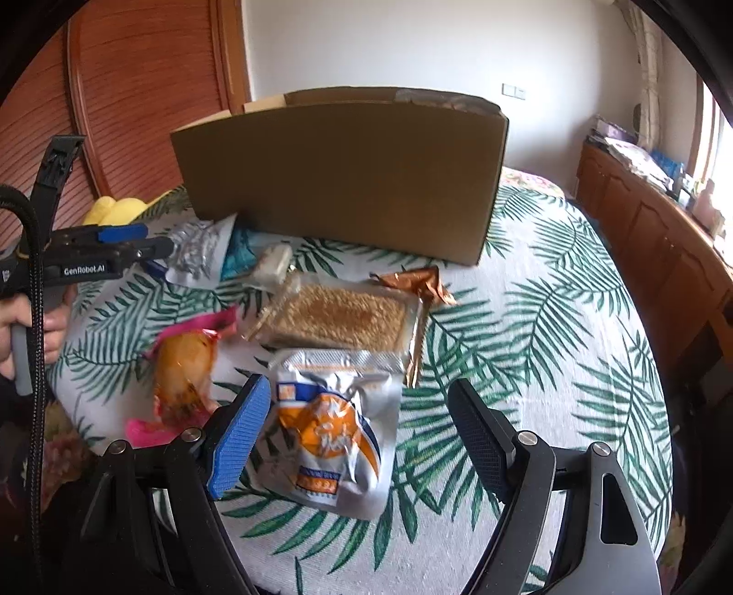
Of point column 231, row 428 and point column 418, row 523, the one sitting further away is point column 418, row 523.
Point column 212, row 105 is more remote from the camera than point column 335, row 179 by 66.6cm.
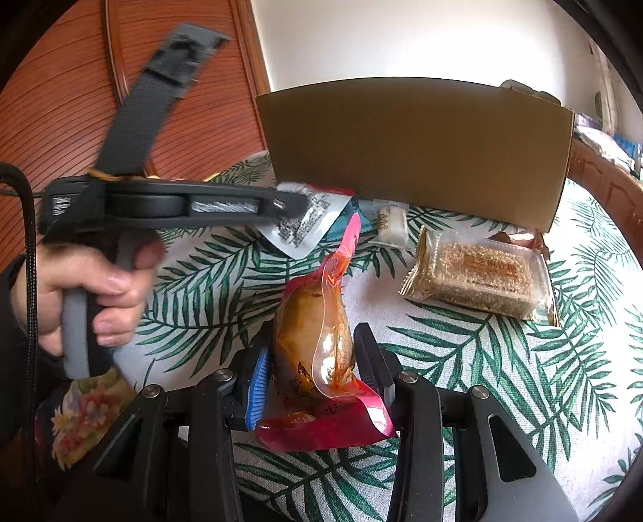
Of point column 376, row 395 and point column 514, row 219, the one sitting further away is point column 514, row 219.
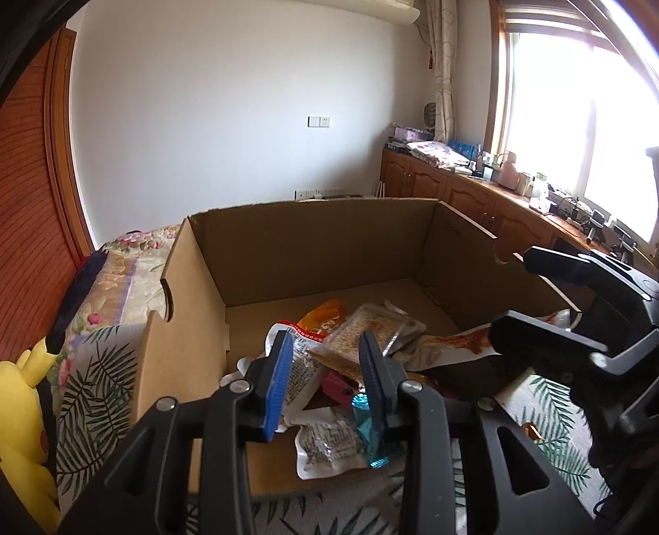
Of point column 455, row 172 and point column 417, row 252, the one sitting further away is point column 455, row 172.
